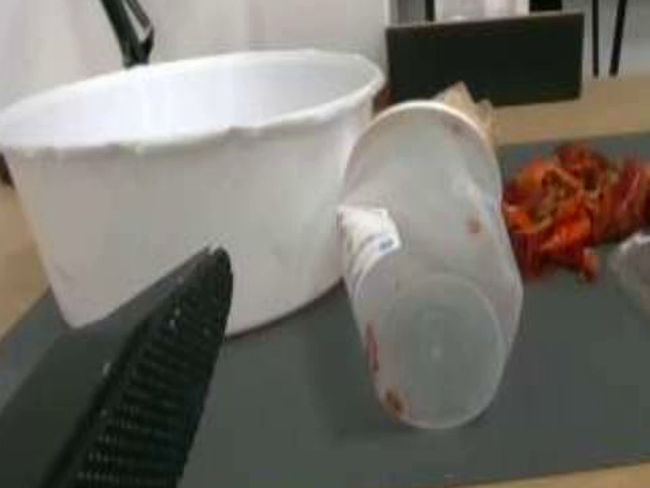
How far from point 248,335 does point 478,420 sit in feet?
0.475

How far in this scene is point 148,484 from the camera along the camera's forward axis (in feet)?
0.313

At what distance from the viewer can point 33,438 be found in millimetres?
83

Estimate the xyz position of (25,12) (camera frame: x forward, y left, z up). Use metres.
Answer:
(0.912, 0.380, 0.225)

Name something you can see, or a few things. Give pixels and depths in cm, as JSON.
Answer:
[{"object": "cup", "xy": [431, 260], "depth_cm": 27.9}, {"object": "red scraps", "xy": [580, 197], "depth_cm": 42.2}]

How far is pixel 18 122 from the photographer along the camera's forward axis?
0.429 metres

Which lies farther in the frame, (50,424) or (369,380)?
(369,380)

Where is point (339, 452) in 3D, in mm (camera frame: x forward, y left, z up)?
(286, -7, -65)

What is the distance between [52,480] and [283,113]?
1.505 ft

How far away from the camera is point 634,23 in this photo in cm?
256.2

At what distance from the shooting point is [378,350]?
0.275 metres

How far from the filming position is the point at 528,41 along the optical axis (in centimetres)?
72.6

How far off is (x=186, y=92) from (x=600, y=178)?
0.319 m

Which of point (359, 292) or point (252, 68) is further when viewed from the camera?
point (252, 68)

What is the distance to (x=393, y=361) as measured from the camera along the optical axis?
27.5 centimetres

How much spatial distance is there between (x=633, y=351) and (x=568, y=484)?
0.088 meters

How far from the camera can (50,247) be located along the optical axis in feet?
1.252

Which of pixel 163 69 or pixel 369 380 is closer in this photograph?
pixel 369 380
